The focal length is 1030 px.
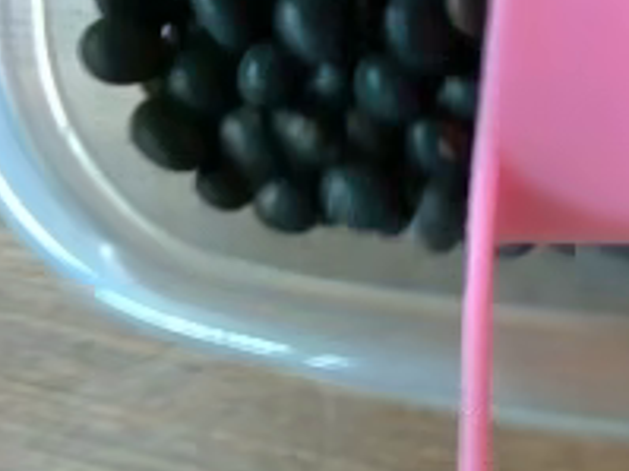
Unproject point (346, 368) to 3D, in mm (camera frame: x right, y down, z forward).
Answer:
(4, 15, 116)

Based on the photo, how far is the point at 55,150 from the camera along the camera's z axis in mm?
129

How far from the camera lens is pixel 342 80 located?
0.422 feet

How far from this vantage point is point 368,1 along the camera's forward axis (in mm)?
126

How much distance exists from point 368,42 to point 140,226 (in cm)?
3.5

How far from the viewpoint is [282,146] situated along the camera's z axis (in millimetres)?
133

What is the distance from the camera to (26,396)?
222mm

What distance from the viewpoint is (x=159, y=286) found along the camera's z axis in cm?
12.2

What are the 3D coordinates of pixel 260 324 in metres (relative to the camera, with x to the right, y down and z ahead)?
(-0.006, 0.010, 0.120)

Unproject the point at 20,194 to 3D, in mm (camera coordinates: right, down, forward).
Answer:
(-33, -5, 125)

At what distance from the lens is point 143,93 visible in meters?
0.139

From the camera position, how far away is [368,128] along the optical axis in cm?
12.8

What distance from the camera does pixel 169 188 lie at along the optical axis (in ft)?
0.456
